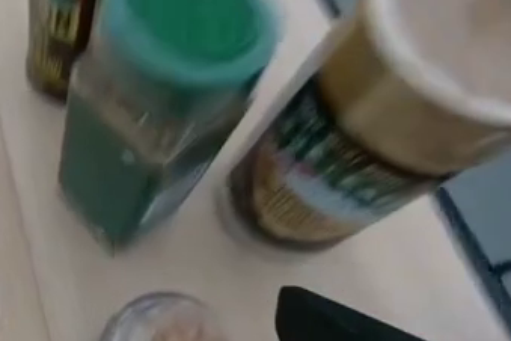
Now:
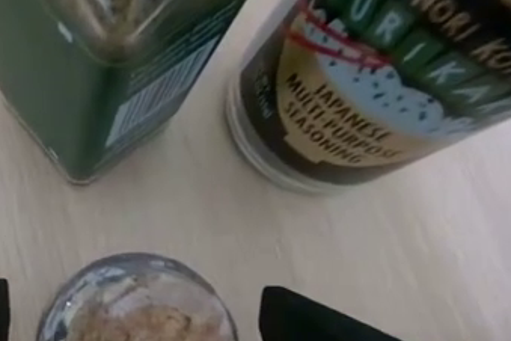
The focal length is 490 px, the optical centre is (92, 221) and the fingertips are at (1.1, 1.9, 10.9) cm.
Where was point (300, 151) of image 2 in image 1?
[272, 228]
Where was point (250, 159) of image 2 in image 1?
[237, 234]
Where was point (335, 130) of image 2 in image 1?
[293, 214]
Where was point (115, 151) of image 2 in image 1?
[142, 228]
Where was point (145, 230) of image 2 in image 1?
[163, 284]
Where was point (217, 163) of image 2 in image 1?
[213, 237]
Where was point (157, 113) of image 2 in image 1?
[171, 204]
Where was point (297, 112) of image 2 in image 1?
[267, 202]
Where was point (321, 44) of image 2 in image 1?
[279, 161]
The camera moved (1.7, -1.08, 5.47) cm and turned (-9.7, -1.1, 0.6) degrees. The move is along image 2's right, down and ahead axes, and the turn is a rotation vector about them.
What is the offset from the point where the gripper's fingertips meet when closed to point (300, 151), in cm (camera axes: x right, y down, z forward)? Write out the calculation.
Match in image 1: (272, 228)
Lens distortion: small, but there's too little parallax to triangulate reliably
Depth: about 13.3 cm
Right of the camera = (x - centre x) * depth / focal length = (300 - 92) * 13.3 / 490 = 5.6 cm
Down from the camera = (y - centre y) * depth / focal length = (151 - 221) * 13.3 / 490 = -1.9 cm
Offset = (right, down, depth) - fingertips = (5.6, -1.9, 13.3) - (1.1, 1.9, 10.9) = (4.5, -3.8, 2.4) cm
If I closed now, would that point be between the fingertips? no
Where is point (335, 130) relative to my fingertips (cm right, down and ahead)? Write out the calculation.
Match in image 1: (293, 214)
Lens distortion: small
With the camera's turn undone = (293, 214) rotated by (9.7, 1.1, -0.6) degrees = (307, 127)
Parallax in x = 307 - 335 = -28 px
Pixels from centre = 307 - 92 = 215 px
Depth = (focal length * move right - pixels from centre * move ahead) / parallax = (490 * 1.7 - 215 * 5.47) / (-28) = (833 - 1176.05) / (-28) = -343.05 / (-28) = 12.3 cm
Right of the camera = (x - centre x) * depth / focal length = (335 - 92) * 12.3 / 490 = 6.1 cm
Down from the camera = (y - centre y) * depth / focal length = (130 - 221) * 12.3 / 490 = -2.3 cm
Offset = (right, down, depth) - fingertips = (6.1, -2.3, 12.3) - (1.1, 1.9, 10.9) = (5.0, -4.2, 1.4) cm
If I closed now, would that point be between the fingertips? no
